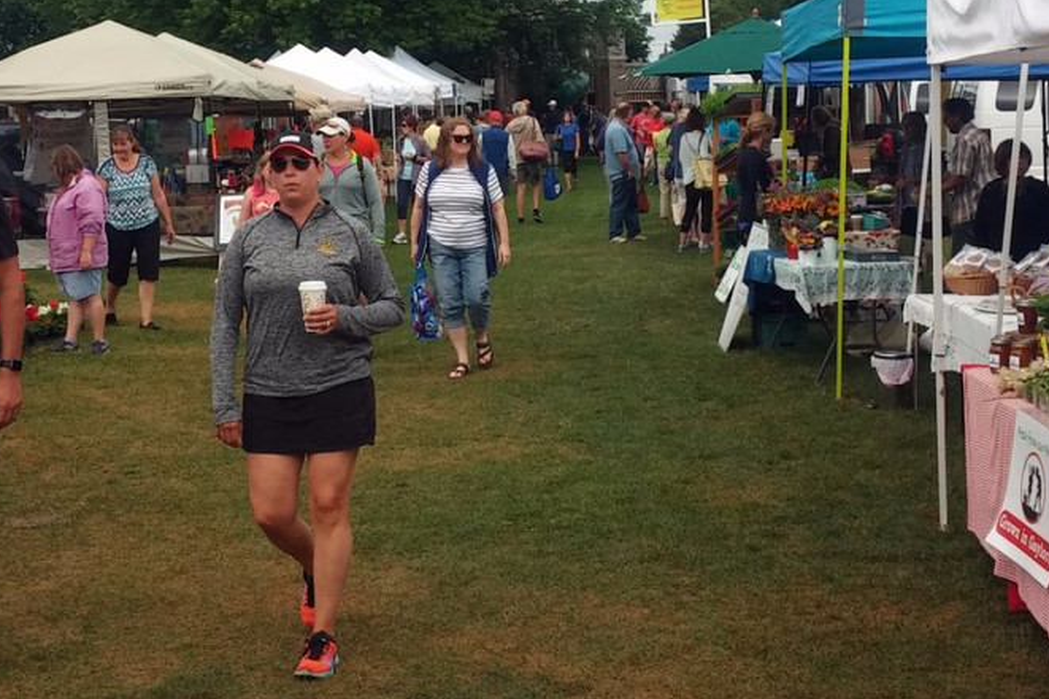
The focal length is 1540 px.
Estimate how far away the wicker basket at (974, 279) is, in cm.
812.5
